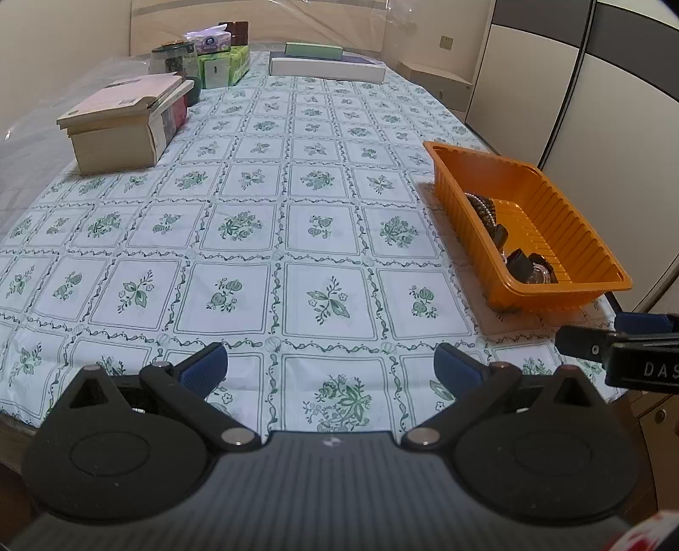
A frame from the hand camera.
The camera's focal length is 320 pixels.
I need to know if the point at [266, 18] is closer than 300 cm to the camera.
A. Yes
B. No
A
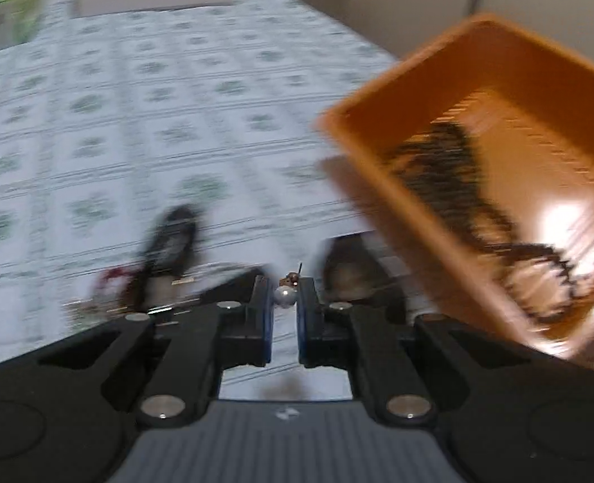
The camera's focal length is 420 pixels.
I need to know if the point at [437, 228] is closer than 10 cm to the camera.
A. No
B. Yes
A
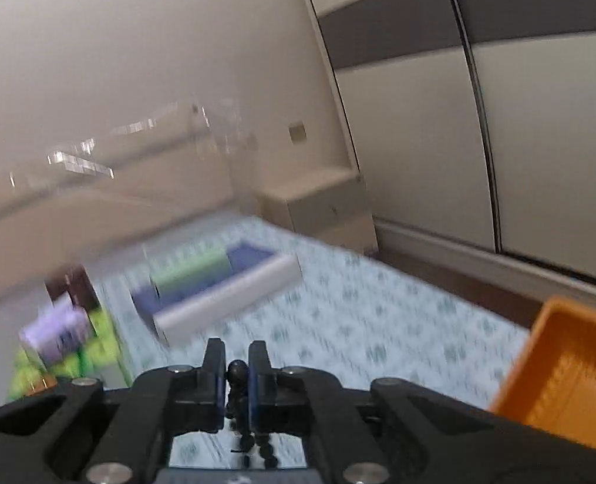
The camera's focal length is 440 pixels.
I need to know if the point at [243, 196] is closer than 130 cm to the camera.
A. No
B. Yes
A
